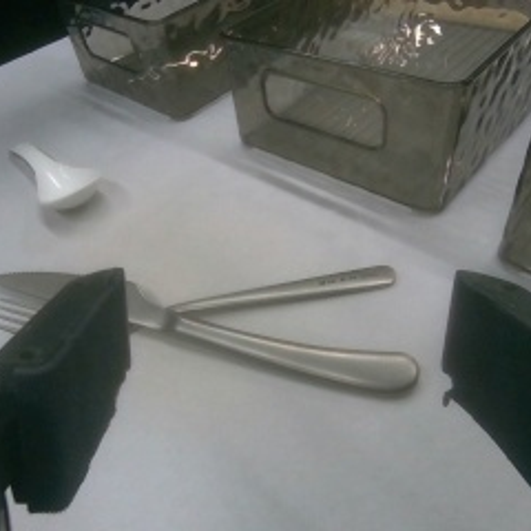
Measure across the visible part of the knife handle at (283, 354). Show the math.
Actual size ≈ 9.7 cm
Opposite edges: (198, 340), (416, 376)
Size in pixels = √((416 - 198)² + (376 - 340)²) = 221 px
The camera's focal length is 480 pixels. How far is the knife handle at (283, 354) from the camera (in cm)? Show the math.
Distance = focal length × actual size / size in pixels = 480 × 9.7 / 221 = 21.1 cm
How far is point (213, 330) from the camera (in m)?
0.226
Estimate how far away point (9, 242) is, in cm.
30.1
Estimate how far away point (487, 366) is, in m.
0.087
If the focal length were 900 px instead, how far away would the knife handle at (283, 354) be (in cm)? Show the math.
Distance = focal length × actual size / size in pixels = 900 × 9.7 / 221 = 39.5 cm
